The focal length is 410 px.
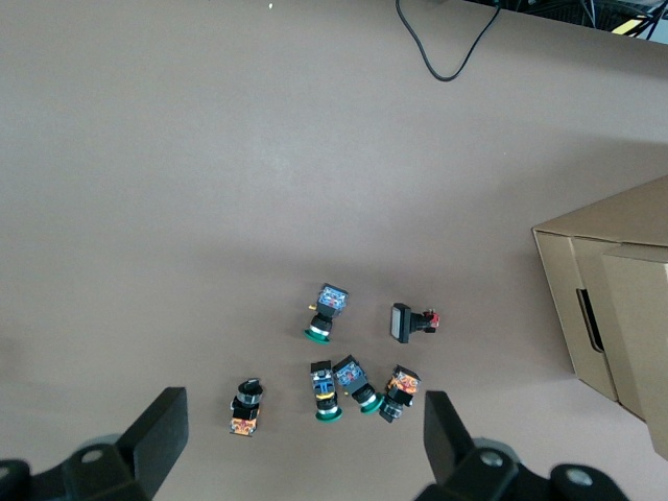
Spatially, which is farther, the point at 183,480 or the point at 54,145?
the point at 183,480

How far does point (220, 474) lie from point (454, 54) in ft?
2.253

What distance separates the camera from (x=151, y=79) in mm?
527

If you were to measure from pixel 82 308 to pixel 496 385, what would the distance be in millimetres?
607

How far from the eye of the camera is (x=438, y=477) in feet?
0.413

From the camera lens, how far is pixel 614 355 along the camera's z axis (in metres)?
0.492

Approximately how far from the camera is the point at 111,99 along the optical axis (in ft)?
1.729

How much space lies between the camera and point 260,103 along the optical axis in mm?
538

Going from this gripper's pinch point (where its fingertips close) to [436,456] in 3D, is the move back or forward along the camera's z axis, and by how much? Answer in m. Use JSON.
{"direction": "back", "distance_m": 0.034}

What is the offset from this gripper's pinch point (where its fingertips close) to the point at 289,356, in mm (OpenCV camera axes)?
(-57, 90, 418)

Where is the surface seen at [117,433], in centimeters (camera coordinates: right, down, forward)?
(-31.8, 26.3, 58.0)

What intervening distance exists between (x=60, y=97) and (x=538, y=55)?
25.33 inches

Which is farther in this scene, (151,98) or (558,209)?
(558,209)

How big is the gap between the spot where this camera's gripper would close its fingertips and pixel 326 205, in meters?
0.414

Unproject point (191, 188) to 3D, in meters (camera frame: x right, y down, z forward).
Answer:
(-0.197, -0.087, 0.546)

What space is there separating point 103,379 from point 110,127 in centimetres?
35.0

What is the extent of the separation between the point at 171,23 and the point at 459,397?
65.7 centimetres

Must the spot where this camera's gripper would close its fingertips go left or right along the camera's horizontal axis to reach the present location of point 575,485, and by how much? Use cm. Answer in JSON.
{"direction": "right", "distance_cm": 6.6}

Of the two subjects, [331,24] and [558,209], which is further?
[558,209]

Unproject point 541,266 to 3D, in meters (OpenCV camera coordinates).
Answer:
(0.298, 0.021, 0.586)

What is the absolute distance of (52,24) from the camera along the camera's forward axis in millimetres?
513

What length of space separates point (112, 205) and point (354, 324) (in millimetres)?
371

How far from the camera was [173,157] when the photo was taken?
0.540m

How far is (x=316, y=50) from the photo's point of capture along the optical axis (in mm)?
534

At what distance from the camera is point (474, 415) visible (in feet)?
1.994
